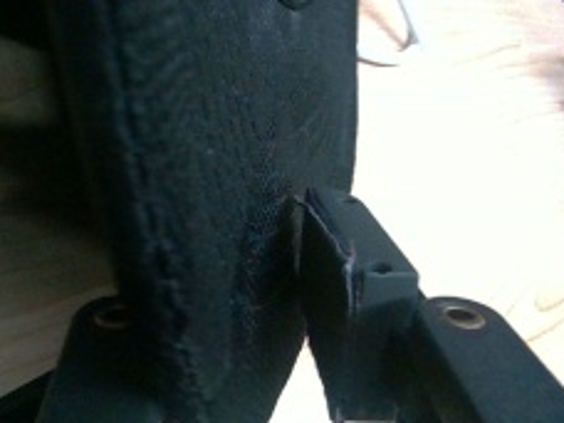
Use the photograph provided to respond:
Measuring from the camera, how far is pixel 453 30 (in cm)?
33.0

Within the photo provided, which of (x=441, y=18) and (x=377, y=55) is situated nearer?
(x=377, y=55)

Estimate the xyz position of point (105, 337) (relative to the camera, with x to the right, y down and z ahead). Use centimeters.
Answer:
(-2.4, 1.7, 7.0)

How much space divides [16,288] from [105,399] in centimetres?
5.1

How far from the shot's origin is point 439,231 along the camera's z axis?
0.681 ft

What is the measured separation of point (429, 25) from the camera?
0.31 m

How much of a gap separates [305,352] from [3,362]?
0.235 feet

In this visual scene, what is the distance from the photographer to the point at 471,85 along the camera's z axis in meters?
0.30

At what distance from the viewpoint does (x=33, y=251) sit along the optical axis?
0.344 ft

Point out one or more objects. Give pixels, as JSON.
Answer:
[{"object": "brim", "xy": [216, 166]}]

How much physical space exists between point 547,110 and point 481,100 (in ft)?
0.29

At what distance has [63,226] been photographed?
112 millimetres

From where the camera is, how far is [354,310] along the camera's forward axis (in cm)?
7.3

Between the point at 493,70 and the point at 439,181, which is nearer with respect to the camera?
the point at 439,181

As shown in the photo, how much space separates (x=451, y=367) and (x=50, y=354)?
0.07 m

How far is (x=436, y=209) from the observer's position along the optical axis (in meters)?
0.21

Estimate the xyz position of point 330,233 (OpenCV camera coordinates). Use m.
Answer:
(0.007, 0.003, 0.081)

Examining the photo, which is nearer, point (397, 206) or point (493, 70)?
point (397, 206)
